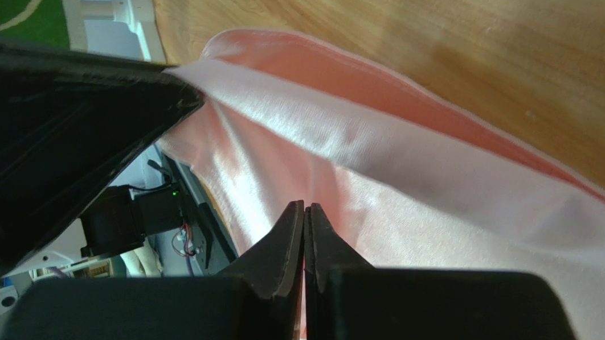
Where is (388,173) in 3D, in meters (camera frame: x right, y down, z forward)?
(0.032, 0.001, 0.137)

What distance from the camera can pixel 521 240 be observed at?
12.2cm

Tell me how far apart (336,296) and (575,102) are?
0.109 metres

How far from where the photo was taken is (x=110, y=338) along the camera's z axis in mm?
31

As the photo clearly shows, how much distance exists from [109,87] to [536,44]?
13.2cm

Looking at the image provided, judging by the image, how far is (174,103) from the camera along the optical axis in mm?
128

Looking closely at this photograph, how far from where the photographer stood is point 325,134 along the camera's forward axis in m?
0.134

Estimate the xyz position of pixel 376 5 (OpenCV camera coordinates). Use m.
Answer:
(0.033, -0.072, 0.160)

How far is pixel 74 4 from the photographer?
0.411 meters

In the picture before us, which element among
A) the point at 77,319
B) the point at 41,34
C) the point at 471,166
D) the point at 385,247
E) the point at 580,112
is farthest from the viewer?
the point at 41,34

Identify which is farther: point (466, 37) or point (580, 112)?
point (466, 37)

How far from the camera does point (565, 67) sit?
105mm

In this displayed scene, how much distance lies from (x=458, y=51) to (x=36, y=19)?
0.445 meters

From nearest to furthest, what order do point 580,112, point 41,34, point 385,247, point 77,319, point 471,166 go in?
point 77,319, point 580,112, point 471,166, point 385,247, point 41,34

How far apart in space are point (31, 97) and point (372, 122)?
106 millimetres

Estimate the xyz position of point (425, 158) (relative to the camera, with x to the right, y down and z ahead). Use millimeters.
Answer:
(44, -4, 131)

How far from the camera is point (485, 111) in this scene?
0.422ft

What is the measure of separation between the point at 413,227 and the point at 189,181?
15.11 inches

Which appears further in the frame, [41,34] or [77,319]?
[41,34]

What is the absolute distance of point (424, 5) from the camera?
5.49 inches

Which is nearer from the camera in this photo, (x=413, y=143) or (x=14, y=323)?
(x=14, y=323)

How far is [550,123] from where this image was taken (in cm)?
11.2
